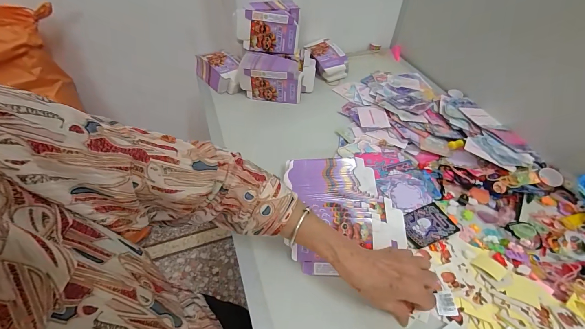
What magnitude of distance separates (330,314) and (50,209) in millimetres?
332

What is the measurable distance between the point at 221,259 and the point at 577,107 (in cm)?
110.4

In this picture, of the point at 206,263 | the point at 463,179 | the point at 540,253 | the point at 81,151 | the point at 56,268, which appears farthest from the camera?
the point at 206,263

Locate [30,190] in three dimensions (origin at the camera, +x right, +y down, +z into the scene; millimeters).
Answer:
(-165, 17, 175)

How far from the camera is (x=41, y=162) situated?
0.183 metres

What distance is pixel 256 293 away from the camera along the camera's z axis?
39.0 centimetres

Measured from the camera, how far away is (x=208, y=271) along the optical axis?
1.030 metres

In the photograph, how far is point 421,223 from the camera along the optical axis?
459mm

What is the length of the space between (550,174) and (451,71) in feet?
1.448

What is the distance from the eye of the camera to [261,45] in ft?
2.159

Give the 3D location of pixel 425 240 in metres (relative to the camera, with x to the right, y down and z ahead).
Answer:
(0.210, 0.119, 0.438)

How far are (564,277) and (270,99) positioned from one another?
628mm

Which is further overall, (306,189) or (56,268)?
(306,189)

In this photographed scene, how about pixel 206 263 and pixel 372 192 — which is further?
pixel 206 263

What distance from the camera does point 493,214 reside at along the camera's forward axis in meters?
0.486

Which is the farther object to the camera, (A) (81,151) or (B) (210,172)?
(B) (210,172)

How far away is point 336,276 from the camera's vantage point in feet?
1.331

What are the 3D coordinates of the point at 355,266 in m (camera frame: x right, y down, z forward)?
(0.073, 0.118, 0.322)

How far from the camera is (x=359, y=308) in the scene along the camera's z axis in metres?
0.377

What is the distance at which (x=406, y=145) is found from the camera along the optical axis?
588 millimetres

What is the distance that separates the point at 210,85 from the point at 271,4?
255mm

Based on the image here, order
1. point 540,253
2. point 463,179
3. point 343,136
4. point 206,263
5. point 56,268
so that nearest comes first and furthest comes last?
point 56,268
point 540,253
point 463,179
point 343,136
point 206,263

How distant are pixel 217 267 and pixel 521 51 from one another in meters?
1.135
